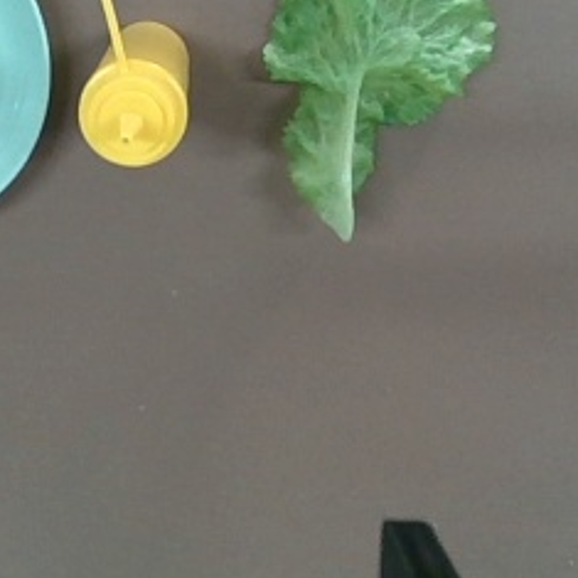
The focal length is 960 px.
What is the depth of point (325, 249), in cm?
57.8
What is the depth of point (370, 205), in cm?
56.9
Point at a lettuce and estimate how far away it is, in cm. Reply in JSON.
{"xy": [365, 57], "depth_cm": 52.2}
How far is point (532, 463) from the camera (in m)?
0.61
